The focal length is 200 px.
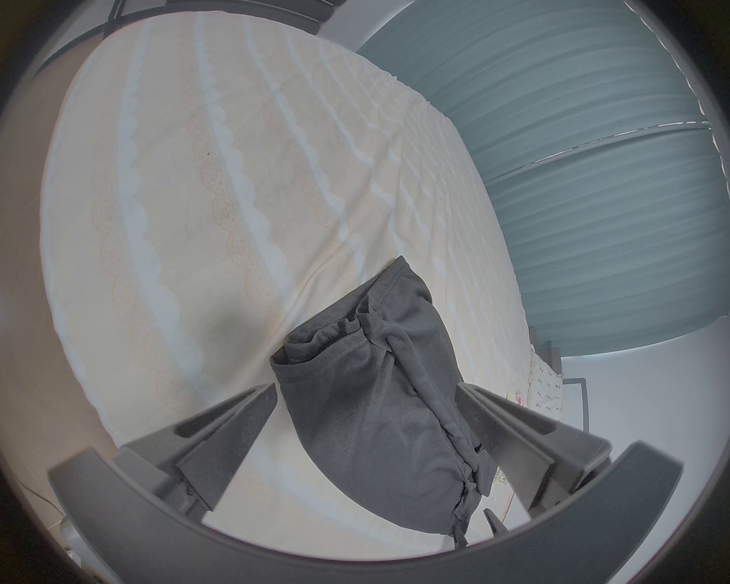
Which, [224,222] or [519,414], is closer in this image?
[519,414]

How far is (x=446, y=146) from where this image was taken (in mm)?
564

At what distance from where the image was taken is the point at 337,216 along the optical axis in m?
0.177

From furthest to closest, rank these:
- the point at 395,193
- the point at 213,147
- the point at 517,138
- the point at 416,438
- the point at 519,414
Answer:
the point at 517,138 → the point at 395,193 → the point at 416,438 → the point at 213,147 → the point at 519,414

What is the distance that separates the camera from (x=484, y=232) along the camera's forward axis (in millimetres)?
616

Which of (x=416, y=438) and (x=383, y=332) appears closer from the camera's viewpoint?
(x=383, y=332)

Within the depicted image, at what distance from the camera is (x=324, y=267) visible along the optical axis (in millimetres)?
159

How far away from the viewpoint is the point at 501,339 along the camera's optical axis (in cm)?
52.4

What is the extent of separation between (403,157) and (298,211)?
0.850ft

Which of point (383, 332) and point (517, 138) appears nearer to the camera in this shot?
point (383, 332)

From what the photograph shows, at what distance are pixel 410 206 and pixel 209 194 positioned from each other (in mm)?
249

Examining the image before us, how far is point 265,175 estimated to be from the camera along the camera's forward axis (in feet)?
0.444

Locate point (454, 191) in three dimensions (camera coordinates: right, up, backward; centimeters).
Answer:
(23.7, 26.5, -45.9)

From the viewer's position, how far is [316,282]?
0.497 feet

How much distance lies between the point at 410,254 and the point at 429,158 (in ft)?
1.036

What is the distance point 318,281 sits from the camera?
153mm

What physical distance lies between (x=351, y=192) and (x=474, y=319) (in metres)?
0.342

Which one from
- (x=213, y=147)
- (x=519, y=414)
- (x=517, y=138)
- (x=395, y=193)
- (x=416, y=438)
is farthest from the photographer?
(x=517, y=138)

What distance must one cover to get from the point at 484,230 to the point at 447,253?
1.425 ft

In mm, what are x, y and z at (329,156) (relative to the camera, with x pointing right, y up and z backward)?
(-37, 147, -186)

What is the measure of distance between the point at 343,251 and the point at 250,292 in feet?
0.285

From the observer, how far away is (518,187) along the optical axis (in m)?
1.056

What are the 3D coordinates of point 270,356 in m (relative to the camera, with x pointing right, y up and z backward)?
(-0.061, -0.042, -0.118)
